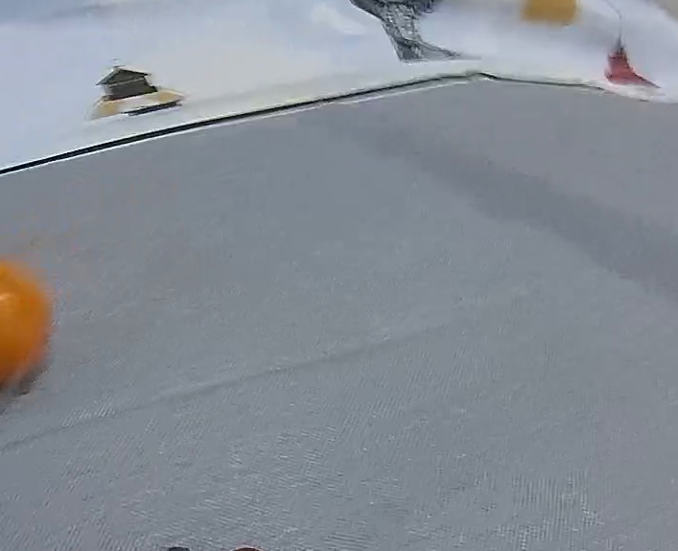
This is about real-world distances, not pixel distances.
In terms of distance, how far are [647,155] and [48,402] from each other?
392 millimetres

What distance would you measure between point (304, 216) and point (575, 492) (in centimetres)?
17.1

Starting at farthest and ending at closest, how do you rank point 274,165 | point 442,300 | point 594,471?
point 274,165
point 442,300
point 594,471

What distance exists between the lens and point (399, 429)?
19.8 cm

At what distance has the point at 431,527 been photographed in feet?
0.551

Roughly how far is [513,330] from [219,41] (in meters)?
0.315

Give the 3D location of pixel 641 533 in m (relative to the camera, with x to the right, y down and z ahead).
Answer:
(0.082, 0.064, 0.169)

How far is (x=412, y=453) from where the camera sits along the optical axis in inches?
7.49

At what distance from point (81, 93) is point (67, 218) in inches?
5.86

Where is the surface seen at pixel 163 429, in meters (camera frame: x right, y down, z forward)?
(-0.048, 0.042, 0.190)

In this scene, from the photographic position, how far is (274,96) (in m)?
0.434

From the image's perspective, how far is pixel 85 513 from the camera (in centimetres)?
16.2

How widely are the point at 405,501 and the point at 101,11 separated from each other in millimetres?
393

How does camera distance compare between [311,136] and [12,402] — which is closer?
[12,402]

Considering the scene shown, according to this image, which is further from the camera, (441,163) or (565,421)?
(441,163)

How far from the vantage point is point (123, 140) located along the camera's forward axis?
1.230ft

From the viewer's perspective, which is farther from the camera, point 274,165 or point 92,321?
point 274,165

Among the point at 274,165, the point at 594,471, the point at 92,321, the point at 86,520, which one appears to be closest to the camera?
the point at 86,520

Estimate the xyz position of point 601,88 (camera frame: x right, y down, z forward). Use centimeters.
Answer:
(22.6, -16.6, 57.6)

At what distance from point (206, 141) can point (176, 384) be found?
200 mm

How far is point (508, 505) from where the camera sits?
0.176 meters

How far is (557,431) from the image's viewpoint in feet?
0.665

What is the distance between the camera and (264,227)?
0.969 ft
